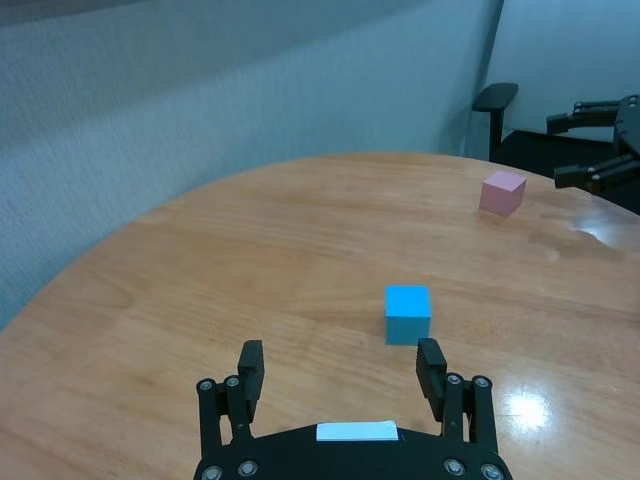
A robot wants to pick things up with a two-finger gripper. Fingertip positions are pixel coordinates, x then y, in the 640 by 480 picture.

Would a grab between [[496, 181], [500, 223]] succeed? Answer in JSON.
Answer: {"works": true}

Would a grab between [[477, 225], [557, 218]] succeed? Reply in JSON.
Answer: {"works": false, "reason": "misses"}

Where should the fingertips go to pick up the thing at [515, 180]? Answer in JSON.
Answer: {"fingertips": [[465, 205], [538, 198]]}

